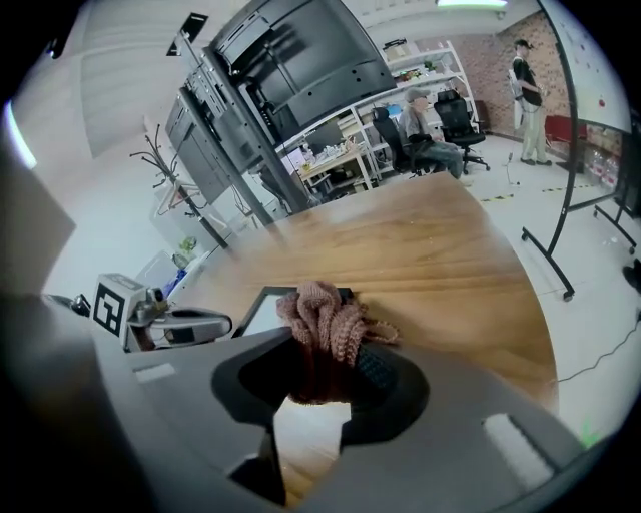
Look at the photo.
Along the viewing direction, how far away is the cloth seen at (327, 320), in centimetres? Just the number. 8.4
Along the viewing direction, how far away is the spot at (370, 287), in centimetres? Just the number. 16.3
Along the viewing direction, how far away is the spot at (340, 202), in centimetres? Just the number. 42.0
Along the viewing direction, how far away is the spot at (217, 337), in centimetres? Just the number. 15.6
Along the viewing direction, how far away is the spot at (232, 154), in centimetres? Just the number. 55.8
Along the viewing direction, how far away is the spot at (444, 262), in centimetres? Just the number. 13.6
